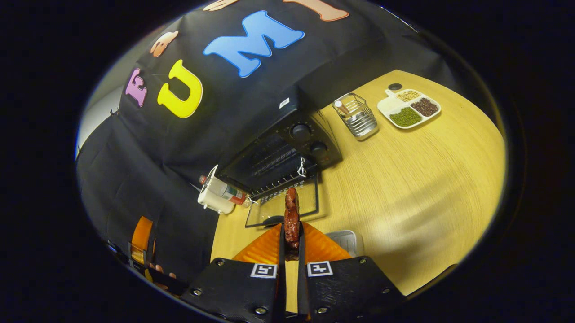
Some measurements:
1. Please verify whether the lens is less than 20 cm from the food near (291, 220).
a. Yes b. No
a
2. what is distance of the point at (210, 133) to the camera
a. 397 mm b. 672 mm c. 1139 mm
b
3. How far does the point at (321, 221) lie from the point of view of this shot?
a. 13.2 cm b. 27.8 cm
b
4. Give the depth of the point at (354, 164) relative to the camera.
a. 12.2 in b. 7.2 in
a
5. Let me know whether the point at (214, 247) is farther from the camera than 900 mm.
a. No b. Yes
a
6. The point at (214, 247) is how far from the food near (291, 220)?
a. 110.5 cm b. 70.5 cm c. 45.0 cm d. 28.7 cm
b
